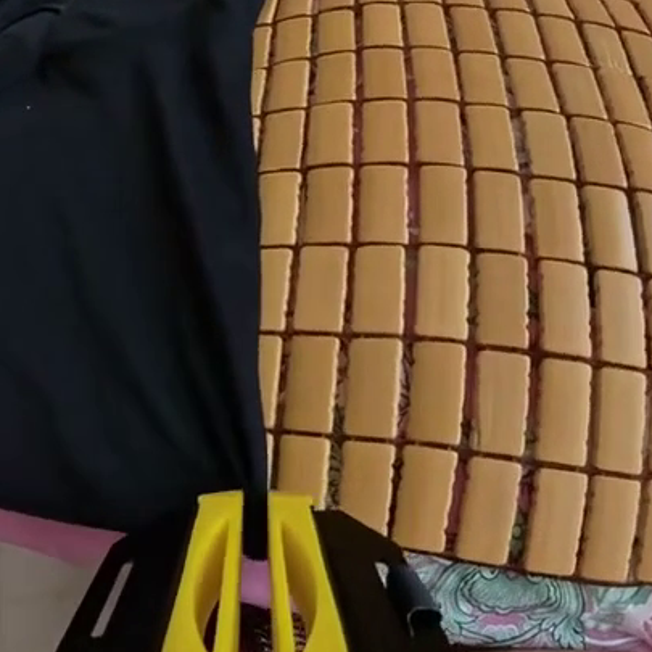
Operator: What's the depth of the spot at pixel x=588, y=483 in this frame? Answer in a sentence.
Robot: The spot at pixel x=588, y=483 has a depth from the camera of 0.134 metres.
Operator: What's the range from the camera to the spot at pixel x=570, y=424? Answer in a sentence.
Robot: The spot at pixel x=570, y=424 lies at roughly 0.141 metres from the camera.
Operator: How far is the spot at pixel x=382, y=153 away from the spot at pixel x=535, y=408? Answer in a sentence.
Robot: The real-world distance between the spot at pixel x=382, y=153 and the spot at pixel x=535, y=408 is approximately 0.115 metres.
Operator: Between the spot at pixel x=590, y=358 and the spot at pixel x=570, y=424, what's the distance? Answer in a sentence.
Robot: The spot at pixel x=590, y=358 and the spot at pixel x=570, y=424 are 0.025 metres apart.
